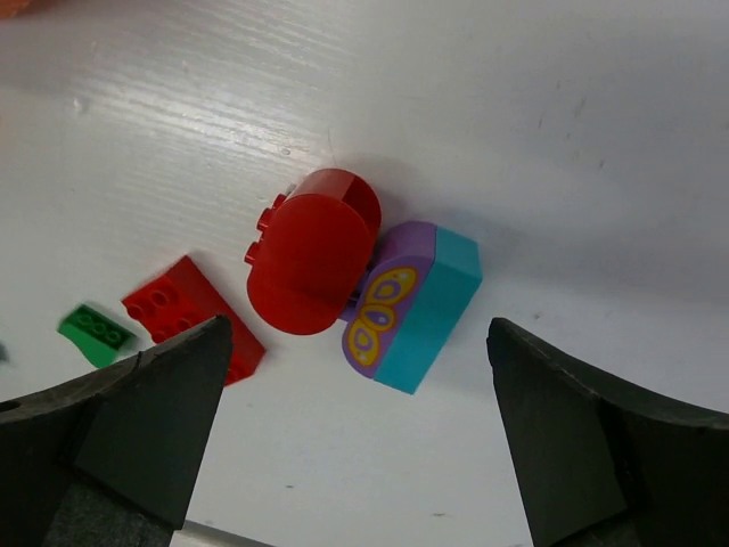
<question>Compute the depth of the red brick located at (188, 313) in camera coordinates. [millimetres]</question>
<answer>203 mm</answer>
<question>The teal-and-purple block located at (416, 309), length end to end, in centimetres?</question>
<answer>6.8 cm</answer>
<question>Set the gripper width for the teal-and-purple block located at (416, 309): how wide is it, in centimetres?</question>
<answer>3.9 cm</answer>
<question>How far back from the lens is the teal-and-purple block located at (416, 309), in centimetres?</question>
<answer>17.0 cm</answer>
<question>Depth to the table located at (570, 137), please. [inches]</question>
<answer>6.4 in</answer>
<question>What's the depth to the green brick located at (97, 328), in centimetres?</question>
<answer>23.1 cm</answer>
